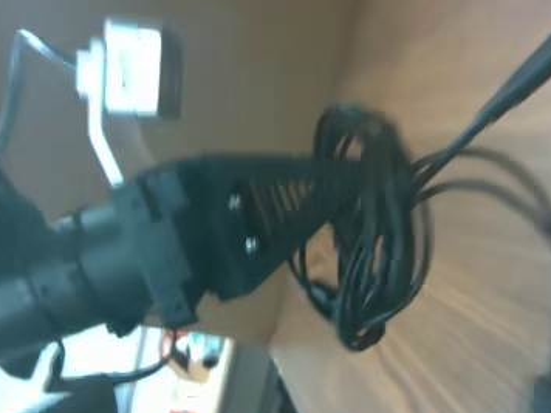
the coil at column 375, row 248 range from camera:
218 millimeters.
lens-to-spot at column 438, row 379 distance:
401 millimeters.
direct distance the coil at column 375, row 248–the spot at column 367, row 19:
677 millimeters.
